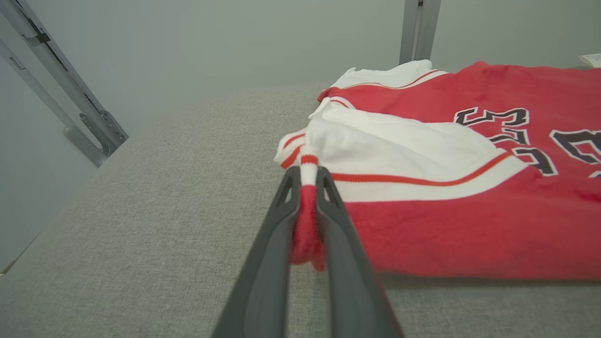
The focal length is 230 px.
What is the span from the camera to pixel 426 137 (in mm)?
168

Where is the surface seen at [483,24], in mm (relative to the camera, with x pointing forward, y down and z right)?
(528, -329, 439)

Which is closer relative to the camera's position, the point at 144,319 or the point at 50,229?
the point at 144,319

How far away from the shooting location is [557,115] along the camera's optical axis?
0.646ft

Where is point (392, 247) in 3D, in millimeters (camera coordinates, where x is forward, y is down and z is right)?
(122, 46, 50)

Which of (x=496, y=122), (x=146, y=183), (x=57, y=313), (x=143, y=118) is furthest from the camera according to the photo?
(x=143, y=118)

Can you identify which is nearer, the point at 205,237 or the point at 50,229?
the point at 205,237

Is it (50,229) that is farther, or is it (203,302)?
(50,229)

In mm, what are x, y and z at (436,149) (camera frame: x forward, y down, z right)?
(162, -9, 97)

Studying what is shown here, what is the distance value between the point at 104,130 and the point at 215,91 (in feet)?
1.58

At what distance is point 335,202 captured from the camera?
86 millimetres

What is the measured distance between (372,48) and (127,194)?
0.61 m

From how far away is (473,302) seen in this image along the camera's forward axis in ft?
0.39

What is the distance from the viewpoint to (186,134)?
0.30m

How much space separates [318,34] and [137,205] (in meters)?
0.56

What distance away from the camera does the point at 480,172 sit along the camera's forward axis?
0.482 feet

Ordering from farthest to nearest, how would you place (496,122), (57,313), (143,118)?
(143,118) > (496,122) > (57,313)

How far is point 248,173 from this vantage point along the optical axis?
0.712 feet

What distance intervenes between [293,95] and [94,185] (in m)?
0.27

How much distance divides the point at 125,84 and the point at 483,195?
925mm

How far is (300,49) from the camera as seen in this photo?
0.61 m

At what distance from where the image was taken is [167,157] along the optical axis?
266mm

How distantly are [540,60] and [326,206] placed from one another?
83.1 cm
